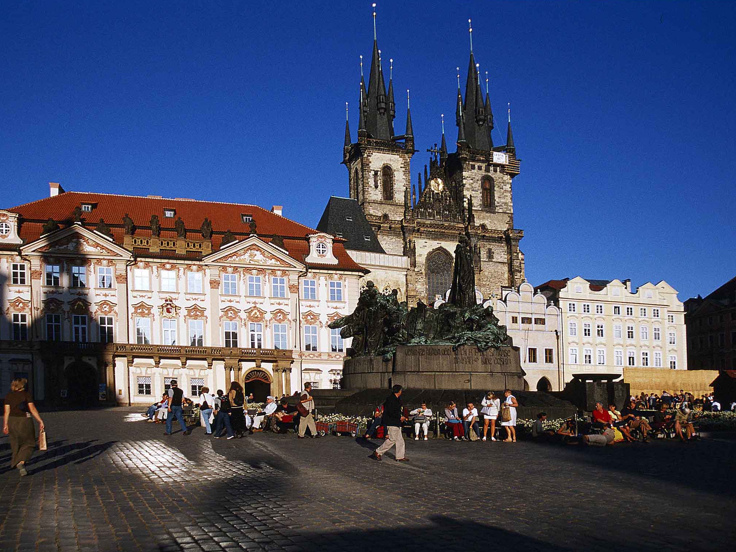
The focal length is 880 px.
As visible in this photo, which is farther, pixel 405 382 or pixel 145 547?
pixel 405 382

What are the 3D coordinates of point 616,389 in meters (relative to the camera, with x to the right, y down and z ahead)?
(7.27, 3.31, 25.85)

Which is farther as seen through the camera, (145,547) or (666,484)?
(666,484)

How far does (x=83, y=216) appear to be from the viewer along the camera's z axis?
53.3 metres

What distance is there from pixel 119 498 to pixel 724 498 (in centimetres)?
758

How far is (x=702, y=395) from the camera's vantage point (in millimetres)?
53333

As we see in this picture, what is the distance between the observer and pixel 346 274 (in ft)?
183

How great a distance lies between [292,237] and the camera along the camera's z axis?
56973 millimetres

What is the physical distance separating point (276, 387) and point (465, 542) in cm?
4516

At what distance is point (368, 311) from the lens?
2689cm

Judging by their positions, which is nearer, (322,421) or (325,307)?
(322,421)

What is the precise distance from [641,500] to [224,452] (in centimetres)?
863

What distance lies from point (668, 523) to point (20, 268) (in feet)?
151

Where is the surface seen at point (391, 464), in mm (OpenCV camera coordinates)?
(385, 3149, 14751)

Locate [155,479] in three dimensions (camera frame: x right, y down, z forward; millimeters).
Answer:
(-3068, 2939, 12751)

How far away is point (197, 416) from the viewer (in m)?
29.9

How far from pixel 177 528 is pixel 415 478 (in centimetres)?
468

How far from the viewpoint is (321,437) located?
20.8 meters

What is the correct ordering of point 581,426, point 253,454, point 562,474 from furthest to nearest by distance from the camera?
point 581,426
point 253,454
point 562,474

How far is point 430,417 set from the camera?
67.7ft

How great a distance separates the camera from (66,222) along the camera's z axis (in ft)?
166

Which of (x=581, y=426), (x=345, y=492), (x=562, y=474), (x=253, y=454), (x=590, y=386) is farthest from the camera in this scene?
(x=590, y=386)

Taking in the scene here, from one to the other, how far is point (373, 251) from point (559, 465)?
194 ft
